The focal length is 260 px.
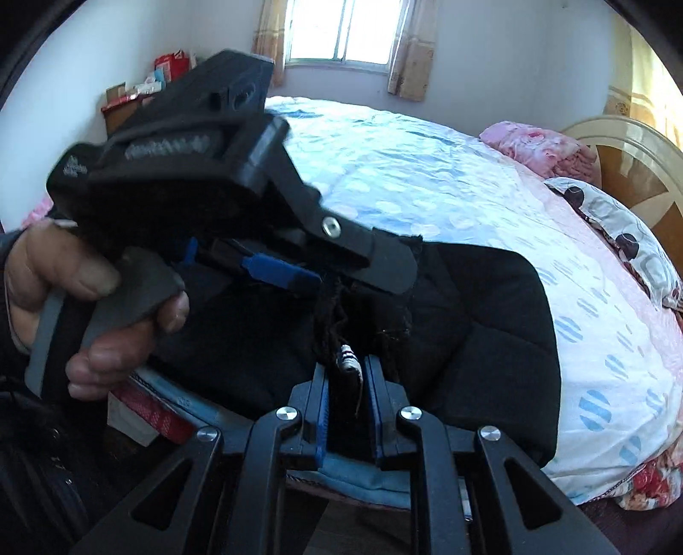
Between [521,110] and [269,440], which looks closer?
[269,440]

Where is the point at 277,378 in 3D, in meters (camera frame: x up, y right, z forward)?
(-0.049, -0.039, 0.144)

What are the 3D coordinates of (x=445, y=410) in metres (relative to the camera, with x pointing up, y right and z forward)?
(-0.054, 0.048, 0.108)

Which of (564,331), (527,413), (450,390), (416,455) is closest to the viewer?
(416,455)

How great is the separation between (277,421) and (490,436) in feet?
0.219

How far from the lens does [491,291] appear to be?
16.3 centimetres

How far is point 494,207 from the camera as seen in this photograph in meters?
0.377

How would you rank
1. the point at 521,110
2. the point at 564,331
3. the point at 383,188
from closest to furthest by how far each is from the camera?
the point at 564,331 < the point at 383,188 < the point at 521,110

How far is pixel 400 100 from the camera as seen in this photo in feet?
5.745

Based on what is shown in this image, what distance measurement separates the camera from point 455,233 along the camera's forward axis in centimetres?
26.1

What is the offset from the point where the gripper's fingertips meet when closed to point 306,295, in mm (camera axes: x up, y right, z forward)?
(35, -28, 55)

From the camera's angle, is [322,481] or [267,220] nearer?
[267,220]

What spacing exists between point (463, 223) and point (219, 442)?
0.314 meters

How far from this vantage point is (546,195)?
55.5cm

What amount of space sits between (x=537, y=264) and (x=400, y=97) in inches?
88.05

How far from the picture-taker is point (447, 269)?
17.9 centimetres

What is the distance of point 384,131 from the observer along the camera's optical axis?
0.665m

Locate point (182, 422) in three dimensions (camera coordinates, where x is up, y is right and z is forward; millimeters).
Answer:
(-90, -113, 143)

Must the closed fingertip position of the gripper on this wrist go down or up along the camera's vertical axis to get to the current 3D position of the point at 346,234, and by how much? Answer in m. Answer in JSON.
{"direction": "up", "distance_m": 0.055}

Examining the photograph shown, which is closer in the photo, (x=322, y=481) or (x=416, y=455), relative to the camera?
(x=416, y=455)

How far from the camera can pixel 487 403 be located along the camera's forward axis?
105mm

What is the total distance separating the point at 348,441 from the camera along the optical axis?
0.389 ft

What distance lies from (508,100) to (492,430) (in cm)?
256.0

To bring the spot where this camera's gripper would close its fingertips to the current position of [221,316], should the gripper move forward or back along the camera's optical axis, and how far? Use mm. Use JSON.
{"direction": "forward", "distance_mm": 44}

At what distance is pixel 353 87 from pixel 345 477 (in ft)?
8.216

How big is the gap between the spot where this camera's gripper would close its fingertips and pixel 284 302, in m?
0.076

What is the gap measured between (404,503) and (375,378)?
0.075 m
